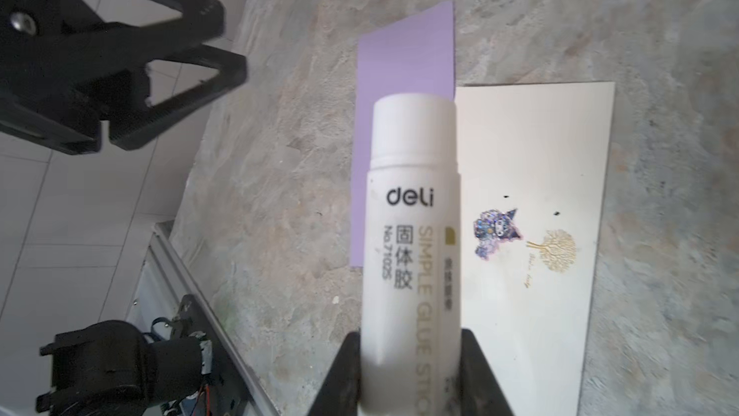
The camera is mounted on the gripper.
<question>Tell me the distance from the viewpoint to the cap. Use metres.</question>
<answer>It's 0.08 metres away.</answer>
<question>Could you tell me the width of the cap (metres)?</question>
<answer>Maybe 0.02 metres.</answer>
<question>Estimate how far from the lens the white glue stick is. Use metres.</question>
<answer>The white glue stick sits about 0.07 metres away.</answer>
